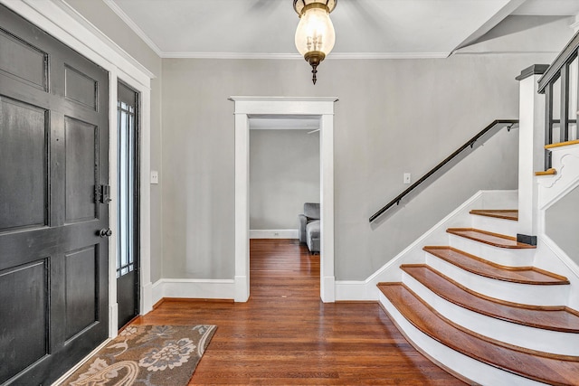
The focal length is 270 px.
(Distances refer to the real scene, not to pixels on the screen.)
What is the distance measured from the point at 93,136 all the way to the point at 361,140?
2.42m

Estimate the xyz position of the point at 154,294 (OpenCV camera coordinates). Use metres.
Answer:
(-1.40, 1.05, 2.82)

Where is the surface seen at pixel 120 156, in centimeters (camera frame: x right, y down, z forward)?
(-146, -31, 237)

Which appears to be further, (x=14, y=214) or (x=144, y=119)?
(x=144, y=119)

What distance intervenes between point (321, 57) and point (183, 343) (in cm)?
231

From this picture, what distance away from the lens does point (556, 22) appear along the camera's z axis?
2.85 meters

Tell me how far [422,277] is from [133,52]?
335 cm

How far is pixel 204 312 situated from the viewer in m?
2.71

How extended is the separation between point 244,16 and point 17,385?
2.87m

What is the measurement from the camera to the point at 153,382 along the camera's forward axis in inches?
67.3

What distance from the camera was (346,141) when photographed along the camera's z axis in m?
2.96

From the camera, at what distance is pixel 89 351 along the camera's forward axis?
196cm

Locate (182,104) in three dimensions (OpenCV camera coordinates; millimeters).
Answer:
(-1162, -961, 2963)

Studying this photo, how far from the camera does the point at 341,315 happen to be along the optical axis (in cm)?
266

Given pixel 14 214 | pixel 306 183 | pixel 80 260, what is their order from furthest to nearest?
1. pixel 306 183
2. pixel 80 260
3. pixel 14 214

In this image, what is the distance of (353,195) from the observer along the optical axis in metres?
2.98

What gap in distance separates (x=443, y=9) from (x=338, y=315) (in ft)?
9.25

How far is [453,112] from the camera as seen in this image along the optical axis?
9.66ft

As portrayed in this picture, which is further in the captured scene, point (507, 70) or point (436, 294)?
point (507, 70)

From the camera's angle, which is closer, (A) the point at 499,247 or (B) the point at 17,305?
(B) the point at 17,305

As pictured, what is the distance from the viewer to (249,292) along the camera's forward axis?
3.14 meters

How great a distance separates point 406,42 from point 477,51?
2.87 ft

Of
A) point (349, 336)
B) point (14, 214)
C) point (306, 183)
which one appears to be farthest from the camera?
point (306, 183)
